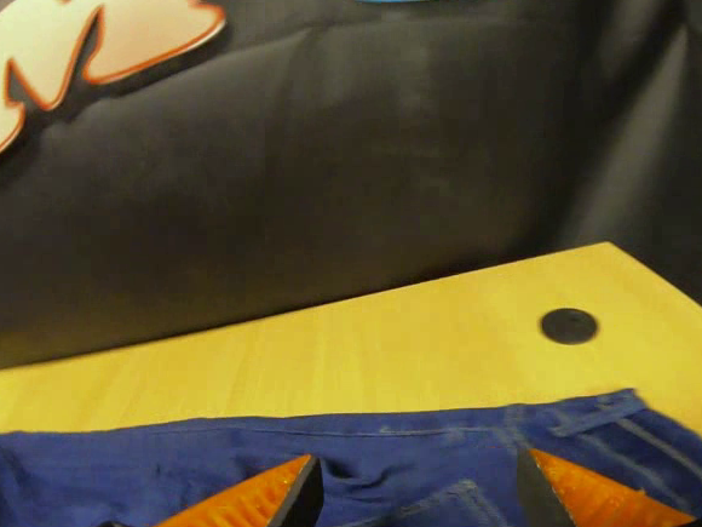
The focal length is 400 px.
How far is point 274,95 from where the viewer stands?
35.5 centimetres

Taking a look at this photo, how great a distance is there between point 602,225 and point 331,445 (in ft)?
1.53

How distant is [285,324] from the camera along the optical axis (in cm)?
43.0

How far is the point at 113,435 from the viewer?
28.0 cm

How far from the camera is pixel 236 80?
343 millimetres

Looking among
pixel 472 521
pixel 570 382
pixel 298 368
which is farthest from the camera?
pixel 298 368

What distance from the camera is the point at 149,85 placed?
331 millimetres

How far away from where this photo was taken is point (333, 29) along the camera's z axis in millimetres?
328

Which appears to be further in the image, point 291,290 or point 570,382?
point 291,290

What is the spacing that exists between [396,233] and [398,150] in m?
0.10

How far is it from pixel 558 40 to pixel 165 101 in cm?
44.0

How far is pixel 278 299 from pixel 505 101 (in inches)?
14.48

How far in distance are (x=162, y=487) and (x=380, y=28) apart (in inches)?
19.36

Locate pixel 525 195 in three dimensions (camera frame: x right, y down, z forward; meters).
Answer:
(0.206, -0.096, 0.427)

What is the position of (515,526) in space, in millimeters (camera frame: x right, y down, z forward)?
(75, 146, 137)

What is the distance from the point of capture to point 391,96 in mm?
366

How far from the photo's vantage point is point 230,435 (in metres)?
0.26

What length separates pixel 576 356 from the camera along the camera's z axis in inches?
10.50

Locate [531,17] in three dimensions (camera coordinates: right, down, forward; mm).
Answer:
(185, -328, 325)

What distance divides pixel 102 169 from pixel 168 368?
10.44 inches

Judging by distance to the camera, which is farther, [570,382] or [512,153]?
[512,153]

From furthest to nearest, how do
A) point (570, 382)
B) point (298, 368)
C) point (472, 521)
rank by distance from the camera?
point (298, 368) → point (570, 382) → point (472, 521)

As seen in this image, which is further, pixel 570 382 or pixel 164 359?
pixel 164 359
